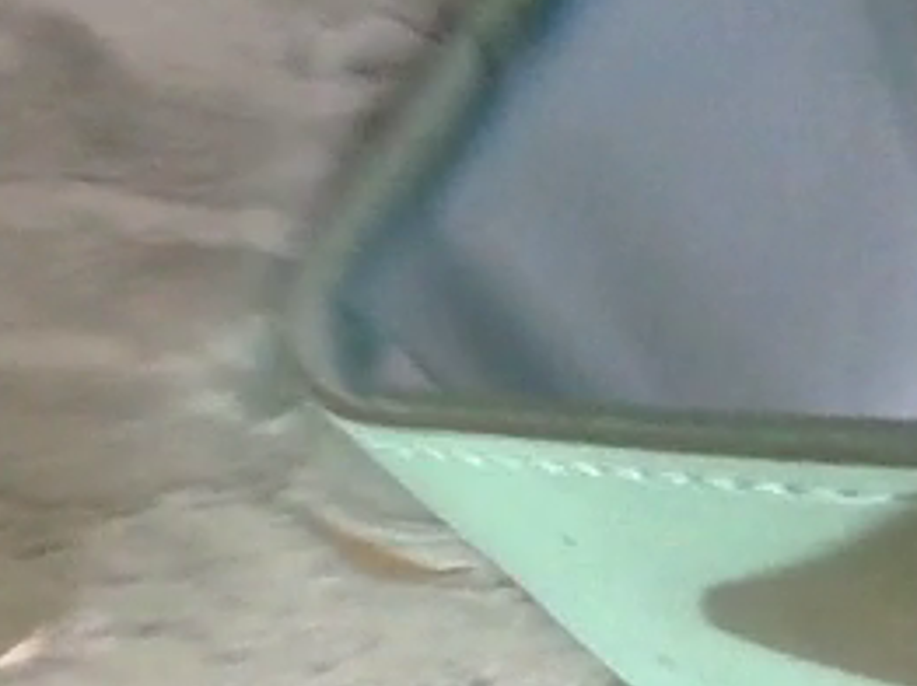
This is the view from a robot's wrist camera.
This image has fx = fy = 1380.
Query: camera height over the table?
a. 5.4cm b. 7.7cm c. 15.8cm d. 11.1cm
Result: b.
